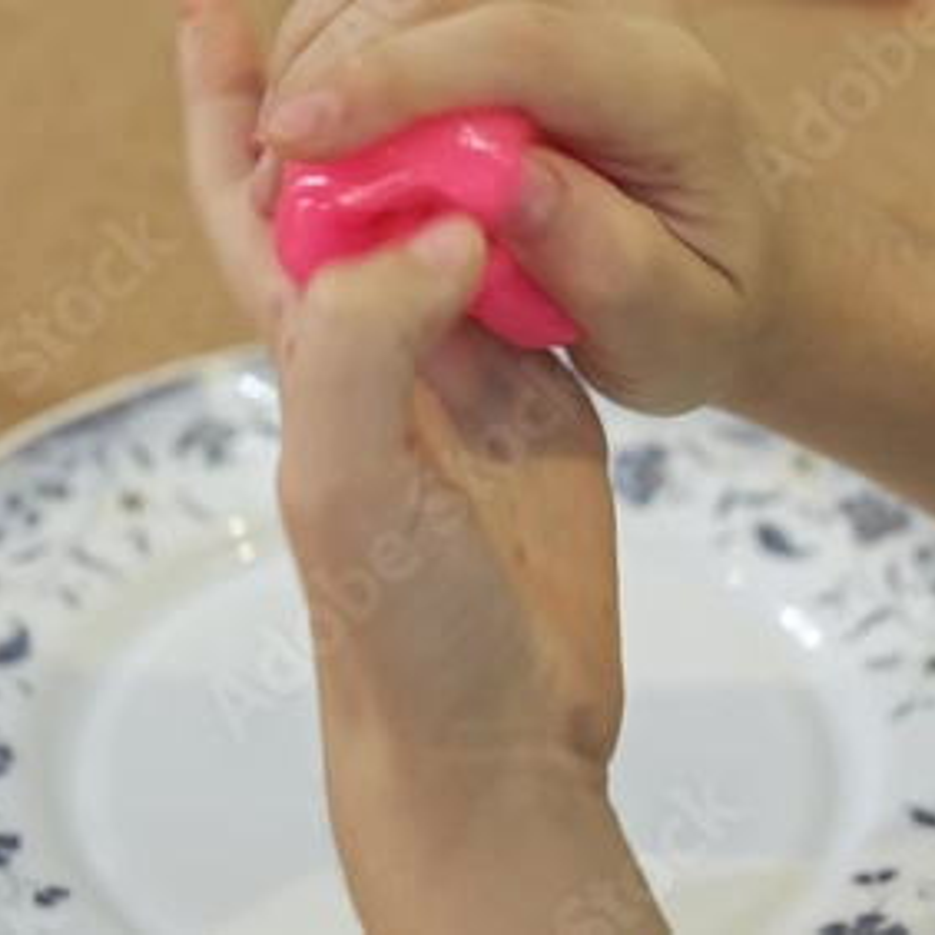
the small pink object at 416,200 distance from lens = 0.67m
